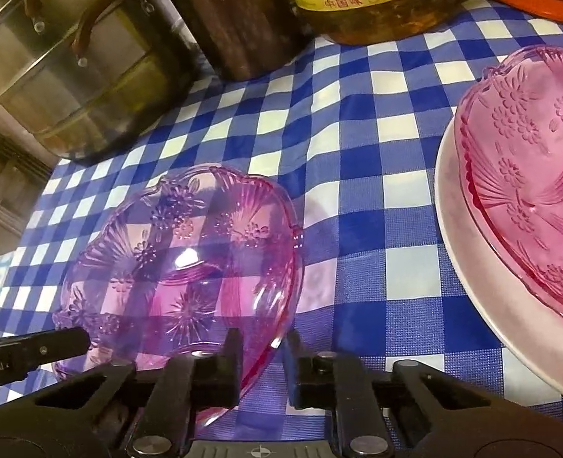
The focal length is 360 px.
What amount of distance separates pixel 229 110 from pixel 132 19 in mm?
155

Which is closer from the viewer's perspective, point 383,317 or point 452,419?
point 452,419

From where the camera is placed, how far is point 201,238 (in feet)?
0.89

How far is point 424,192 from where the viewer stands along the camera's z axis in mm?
204

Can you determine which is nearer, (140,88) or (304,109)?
(304,109)

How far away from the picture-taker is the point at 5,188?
1.71 meters

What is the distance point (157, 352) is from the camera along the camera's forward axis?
22.6cm

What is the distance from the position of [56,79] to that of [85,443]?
395 millimetres

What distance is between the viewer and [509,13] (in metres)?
0.26

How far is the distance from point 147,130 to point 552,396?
44.2 centimetres

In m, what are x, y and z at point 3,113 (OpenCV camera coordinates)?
(-1.509, -0.668, 1.547)

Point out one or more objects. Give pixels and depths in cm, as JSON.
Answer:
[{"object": "white plate", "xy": [507, 329], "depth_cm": 11.3}]

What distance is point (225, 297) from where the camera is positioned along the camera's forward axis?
23.2 centimetres

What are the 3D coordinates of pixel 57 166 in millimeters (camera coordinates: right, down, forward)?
(-332, -98, 478)

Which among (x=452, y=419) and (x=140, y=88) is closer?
(x=452, y=419)

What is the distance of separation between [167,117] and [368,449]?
1.370 feet

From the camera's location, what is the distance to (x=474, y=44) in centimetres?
25.8

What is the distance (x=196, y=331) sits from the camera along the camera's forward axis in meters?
0.22
